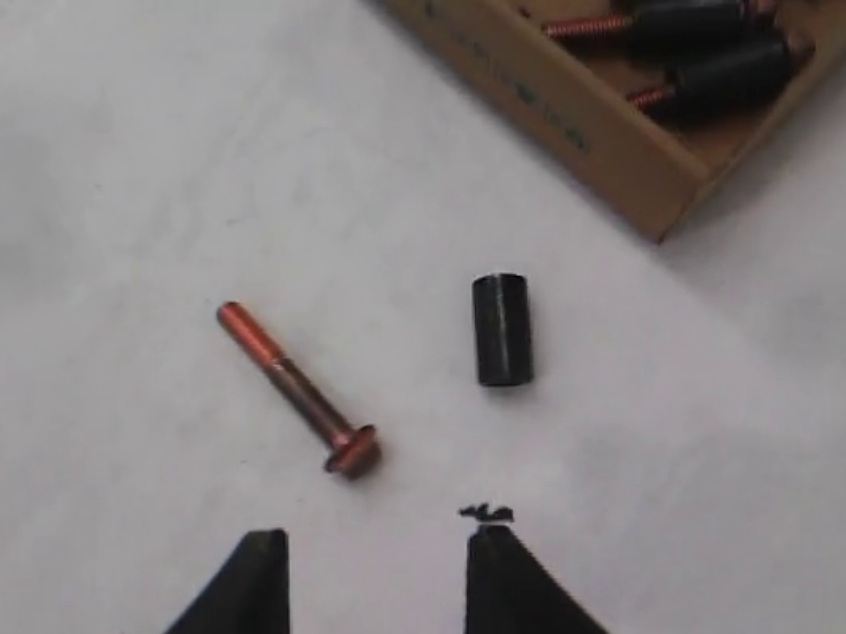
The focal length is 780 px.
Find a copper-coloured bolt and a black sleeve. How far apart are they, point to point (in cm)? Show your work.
Copper-coloured bolt: at (297, 394), depth ≈ 24.0 cm
Black sleeve: at (502, 330), depth ≈ 24.0 cm
Difference in the image plane ≈ 6.6 cm
Depth difference = 24.0 - 24.0 = 0.0 cm
Straight-line distance = √(difference in the image plane² + depth difference²) = √(6.6² + 0.0²) = 6.6 cm
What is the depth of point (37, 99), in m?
0.273
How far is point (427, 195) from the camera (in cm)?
26.1
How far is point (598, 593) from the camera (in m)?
0.238
